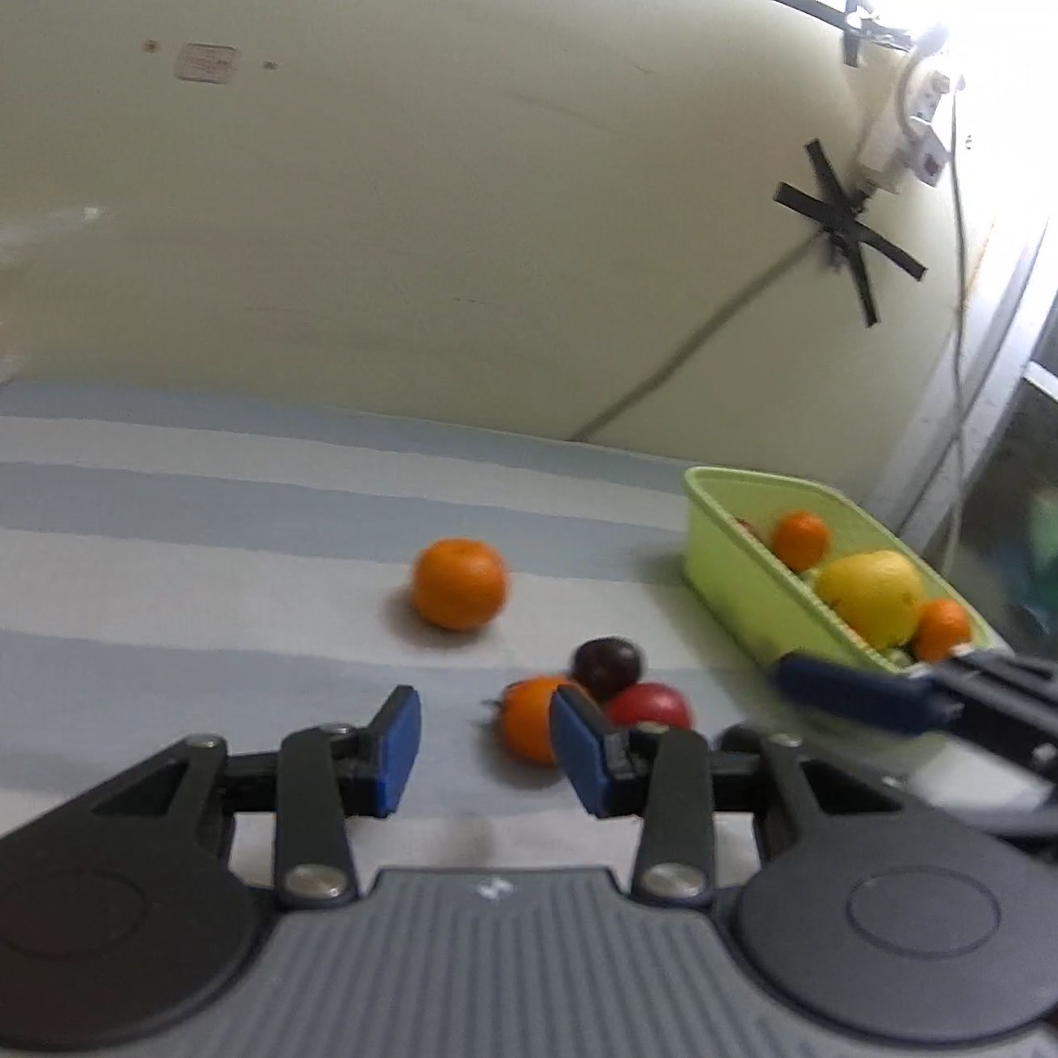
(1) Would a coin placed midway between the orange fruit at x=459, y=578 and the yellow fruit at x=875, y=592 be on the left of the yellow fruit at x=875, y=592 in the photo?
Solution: yes
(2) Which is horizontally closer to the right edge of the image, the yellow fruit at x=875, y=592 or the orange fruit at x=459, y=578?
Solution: the yellow fruit
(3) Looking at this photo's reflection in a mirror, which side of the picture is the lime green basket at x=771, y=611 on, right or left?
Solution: left
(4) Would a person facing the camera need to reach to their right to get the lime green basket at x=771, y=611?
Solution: no
